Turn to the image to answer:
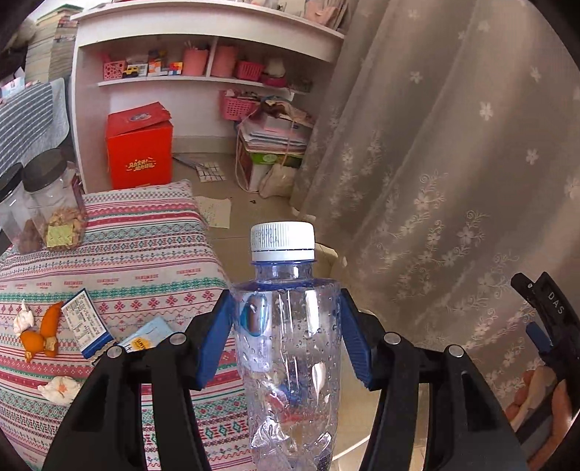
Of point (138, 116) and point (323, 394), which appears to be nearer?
point (323, 394)

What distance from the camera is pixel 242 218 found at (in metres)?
0.851

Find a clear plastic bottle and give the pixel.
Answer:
[288,349]

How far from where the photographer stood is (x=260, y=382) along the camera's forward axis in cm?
9.2

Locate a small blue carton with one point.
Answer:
[87, 327]

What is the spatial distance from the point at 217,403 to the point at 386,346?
9.79 inches

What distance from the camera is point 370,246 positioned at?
0.510 metres

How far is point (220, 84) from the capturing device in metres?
0.890

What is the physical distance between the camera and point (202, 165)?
103.2 cm

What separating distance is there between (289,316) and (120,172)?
86.4 cm

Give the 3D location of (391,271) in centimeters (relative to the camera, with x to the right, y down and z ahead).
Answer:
(25.2, 8.8, 52.1)

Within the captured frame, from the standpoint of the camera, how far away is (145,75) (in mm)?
605

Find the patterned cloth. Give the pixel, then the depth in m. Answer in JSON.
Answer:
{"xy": [150, 253], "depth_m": 0.326}

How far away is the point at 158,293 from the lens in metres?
0.288

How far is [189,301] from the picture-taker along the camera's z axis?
0.297 metres

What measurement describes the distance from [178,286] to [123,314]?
10.0 centimetres

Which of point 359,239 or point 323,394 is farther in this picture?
point 359,239

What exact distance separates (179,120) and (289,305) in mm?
1183

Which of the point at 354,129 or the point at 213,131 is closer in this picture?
the point at 354,129

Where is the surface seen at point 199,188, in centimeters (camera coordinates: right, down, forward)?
(-38.6, -20.3, 90.4)
